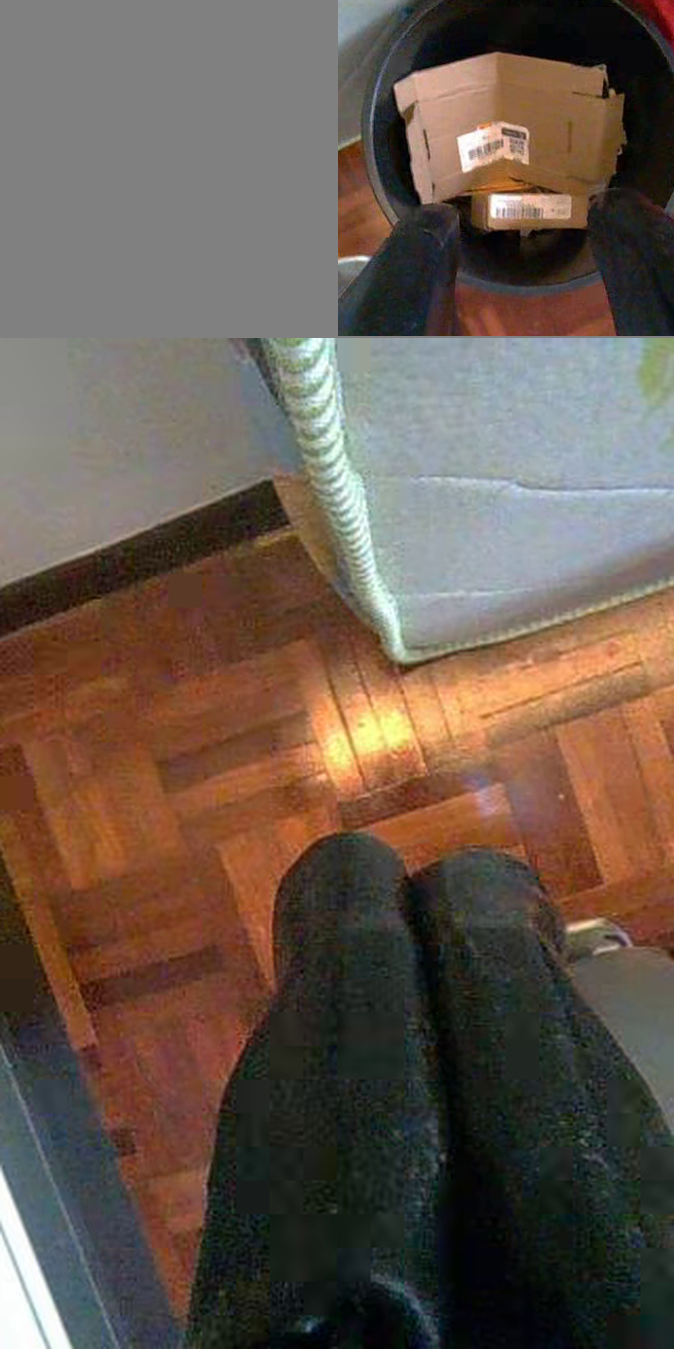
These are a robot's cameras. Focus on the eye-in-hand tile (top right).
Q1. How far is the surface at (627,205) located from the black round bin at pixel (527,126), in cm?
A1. 39.1cm

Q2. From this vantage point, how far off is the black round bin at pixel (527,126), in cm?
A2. 47.1cm

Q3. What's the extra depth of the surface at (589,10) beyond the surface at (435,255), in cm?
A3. 31.3cm

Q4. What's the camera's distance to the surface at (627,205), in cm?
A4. 8.4cm

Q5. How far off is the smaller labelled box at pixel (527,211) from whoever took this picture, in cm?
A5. 46.0cm

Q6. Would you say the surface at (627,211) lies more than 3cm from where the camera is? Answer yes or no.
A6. yes

